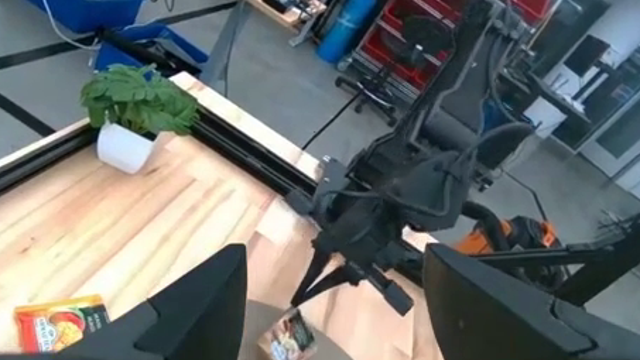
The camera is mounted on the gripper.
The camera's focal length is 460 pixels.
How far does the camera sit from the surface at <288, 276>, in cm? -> 61.9
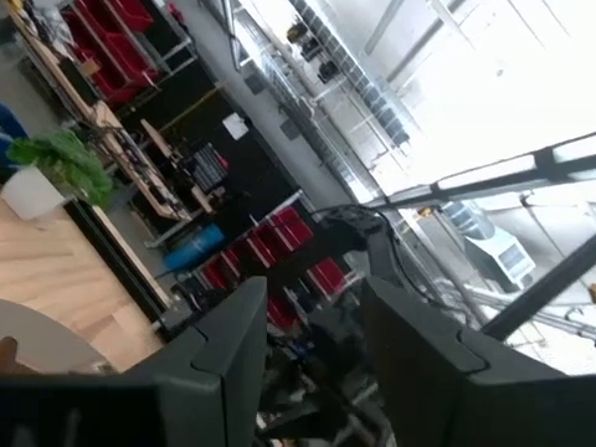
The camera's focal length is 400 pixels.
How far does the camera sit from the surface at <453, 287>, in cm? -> 474.3
